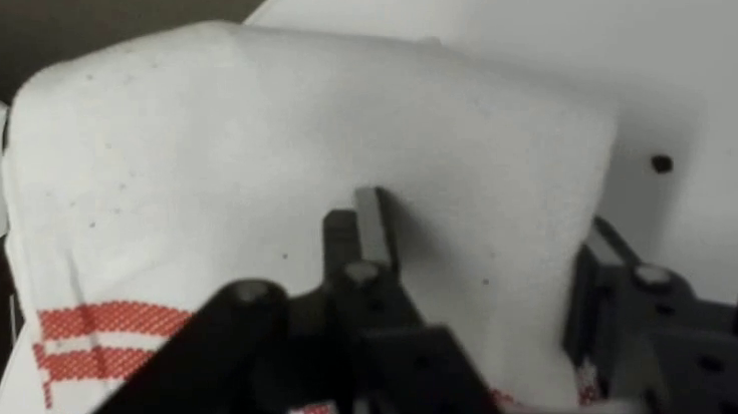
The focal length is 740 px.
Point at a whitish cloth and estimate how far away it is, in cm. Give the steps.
Pixel: (202, 134)
Edge pixels: (9, 237), (596, 203)
Span in the image = √((596 - 9)² + (237 - 203)²) = 588 px
True span ≈ 14.4 cm
Depth = focal length × true span / span in the image = 740 × 14.4 / 588 = 18.1 cm
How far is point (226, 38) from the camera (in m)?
0.175
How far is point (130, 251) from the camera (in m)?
0.183
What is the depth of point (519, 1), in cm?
18.1
